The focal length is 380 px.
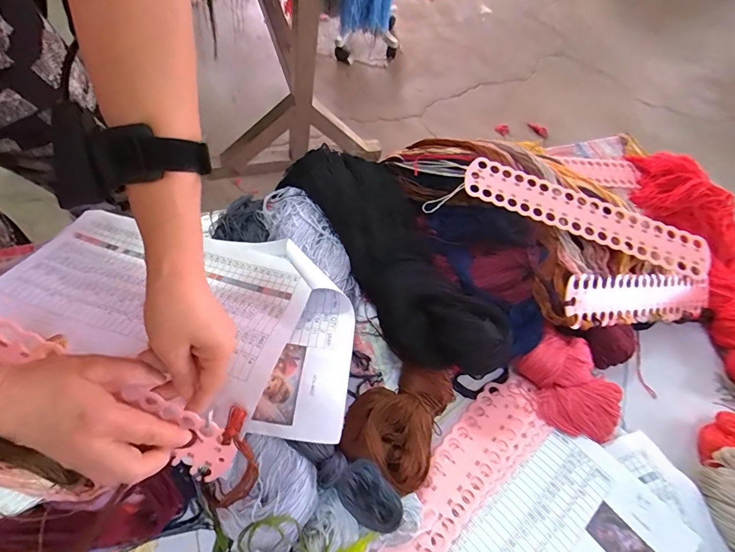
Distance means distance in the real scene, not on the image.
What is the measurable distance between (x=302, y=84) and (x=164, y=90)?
0.88 metres

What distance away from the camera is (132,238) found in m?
0.43

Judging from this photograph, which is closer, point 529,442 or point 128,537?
point 128,537

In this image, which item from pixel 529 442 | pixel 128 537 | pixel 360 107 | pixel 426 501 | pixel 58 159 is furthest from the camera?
pixel 360 107

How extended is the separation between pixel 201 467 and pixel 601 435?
38.8 centimetres

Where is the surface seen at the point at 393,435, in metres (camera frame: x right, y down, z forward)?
(0.025, 0.154, 0.370)

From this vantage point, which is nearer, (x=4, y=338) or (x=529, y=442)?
(x=4, y=338)

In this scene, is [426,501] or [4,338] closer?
[4,338]

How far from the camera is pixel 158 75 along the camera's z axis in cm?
23.9

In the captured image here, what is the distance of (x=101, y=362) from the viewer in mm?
272

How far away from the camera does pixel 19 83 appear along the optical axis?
16.75 inches

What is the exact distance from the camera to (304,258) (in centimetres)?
40.0

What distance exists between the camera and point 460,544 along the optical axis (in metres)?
0.34

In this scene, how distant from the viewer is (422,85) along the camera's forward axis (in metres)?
1.62

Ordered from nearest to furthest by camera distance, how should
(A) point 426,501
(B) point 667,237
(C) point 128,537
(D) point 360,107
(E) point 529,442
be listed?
(C) point 128,537, (A) point 426,501, (E) point 529,442, (B) point 667,237, (D) point 360,107

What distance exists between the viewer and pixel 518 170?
1.545 feet

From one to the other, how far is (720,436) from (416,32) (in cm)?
194.0

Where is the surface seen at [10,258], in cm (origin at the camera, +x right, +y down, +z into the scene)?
(-38.0, -1.9, 40.9)

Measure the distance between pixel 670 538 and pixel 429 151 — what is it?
0.48 metres

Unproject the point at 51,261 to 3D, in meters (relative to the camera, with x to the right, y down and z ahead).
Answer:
(-0.328, -0.015, 0.398)

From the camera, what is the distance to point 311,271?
0.39 meters

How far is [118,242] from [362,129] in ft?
3.71

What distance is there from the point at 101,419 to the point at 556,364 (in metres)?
0.41
